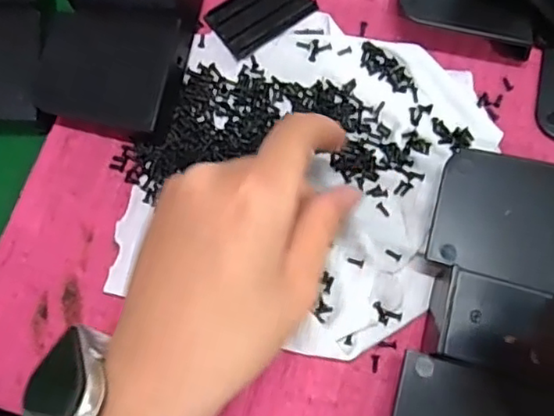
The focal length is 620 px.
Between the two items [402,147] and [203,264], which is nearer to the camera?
[203,264]

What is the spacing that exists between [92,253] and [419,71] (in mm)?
194

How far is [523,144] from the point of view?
321 mm

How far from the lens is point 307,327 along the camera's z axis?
295mm

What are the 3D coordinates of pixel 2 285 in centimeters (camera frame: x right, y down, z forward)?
(-13.2, 3.6, 30.9)

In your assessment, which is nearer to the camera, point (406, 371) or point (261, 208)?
point (261, 208)

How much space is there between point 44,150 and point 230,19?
4.76 inches

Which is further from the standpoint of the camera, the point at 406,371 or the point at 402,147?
the point at 402,147

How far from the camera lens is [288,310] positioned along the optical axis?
236mm

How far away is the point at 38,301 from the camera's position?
30.7cm

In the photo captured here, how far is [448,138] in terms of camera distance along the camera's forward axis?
31.8 centimetres

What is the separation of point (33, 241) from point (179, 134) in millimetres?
89

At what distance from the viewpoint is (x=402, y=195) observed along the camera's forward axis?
0.312 metres

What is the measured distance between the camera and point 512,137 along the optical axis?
12.64 inches

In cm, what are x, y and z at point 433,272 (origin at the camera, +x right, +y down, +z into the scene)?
(7.6, 3.1, 30.3)

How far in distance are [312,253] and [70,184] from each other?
14.2 cm

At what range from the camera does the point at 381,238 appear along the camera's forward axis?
1.002 feet

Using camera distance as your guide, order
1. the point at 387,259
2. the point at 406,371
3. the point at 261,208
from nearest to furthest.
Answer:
the point at 261,208 < the point at 406,371 < the point at 387,259

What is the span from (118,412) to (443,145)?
0.198 metres

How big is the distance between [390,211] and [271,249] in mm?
105

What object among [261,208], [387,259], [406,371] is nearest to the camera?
[261,208]

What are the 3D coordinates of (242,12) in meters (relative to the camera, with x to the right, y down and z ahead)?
(-0.019, -0.109, 0.339)

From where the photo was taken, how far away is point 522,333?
0.272 metres
